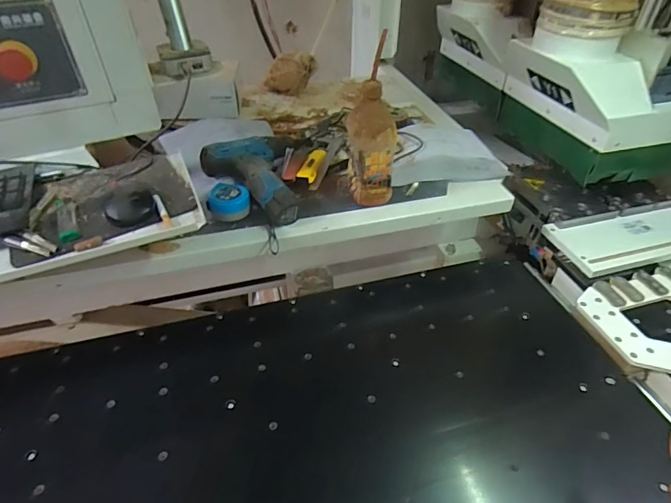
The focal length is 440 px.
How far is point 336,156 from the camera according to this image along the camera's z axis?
86.1 cm

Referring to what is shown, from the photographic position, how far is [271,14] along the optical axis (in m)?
2.19

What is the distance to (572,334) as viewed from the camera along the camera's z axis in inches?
28.28

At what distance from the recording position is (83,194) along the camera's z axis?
607mm

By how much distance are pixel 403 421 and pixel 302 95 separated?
0.82 meters

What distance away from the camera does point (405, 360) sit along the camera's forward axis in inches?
26.77

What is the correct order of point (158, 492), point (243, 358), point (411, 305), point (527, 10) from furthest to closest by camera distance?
point (527, 10), point (411, 305), point (243, 358), point (158, 492)

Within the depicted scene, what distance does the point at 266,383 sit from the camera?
0.65 metres

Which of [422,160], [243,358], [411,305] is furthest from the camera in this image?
[422,160]

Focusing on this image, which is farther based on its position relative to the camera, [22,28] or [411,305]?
[411,305]

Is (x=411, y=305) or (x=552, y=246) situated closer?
(x=411, y=305)

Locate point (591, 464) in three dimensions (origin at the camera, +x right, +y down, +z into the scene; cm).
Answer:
(33.0, 27.4, 55.7)

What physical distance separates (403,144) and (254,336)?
48.9 centimetres

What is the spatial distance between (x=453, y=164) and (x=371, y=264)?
0.42 metres

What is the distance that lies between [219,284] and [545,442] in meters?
0.78

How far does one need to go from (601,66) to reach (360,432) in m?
0.76

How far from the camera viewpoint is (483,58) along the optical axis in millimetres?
1078

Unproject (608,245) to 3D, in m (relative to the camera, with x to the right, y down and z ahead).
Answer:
(0.546, -0.011, 0.865)

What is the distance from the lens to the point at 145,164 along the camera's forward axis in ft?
2.21

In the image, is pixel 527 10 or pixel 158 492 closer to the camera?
pixel 158 492

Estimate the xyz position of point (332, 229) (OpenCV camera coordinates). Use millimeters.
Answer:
(-4, -36, 712)

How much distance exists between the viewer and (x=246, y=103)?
3.435ft

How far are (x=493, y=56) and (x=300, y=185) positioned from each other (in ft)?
2.04
